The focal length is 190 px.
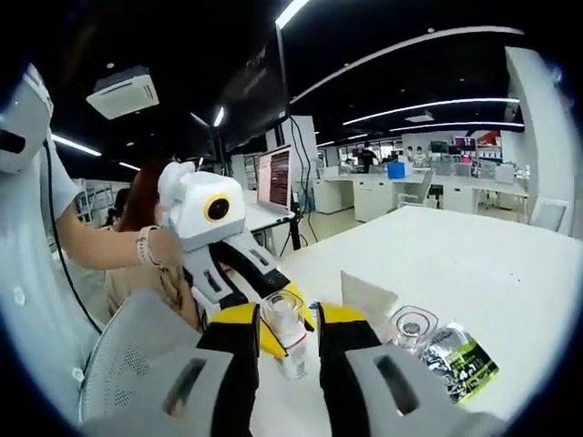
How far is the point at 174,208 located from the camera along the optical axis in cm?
15.6

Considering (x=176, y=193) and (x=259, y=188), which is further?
(x=259, y=188)

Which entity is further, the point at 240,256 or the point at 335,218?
the point at 335,218

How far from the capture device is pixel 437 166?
9.081 feet

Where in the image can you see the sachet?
(460, 360)

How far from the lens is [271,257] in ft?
0.65

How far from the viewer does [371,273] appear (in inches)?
18.07

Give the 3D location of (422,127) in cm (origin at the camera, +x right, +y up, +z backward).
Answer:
(379.5, 263.0, -406.0)

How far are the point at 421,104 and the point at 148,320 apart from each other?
5.24 meters

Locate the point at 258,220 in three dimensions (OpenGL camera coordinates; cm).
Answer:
(-10.8, -0.7, -65.9)

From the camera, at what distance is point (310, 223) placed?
3.38 meters

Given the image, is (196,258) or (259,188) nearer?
(196,258)

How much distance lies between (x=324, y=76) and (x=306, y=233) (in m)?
2.70

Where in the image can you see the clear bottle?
(407, 330)

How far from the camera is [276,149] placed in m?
0.71

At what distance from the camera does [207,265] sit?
0.17 meters

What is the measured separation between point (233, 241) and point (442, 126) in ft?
19.95

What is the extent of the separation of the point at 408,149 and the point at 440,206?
118.94 inches

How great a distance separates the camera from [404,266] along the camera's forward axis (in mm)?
448
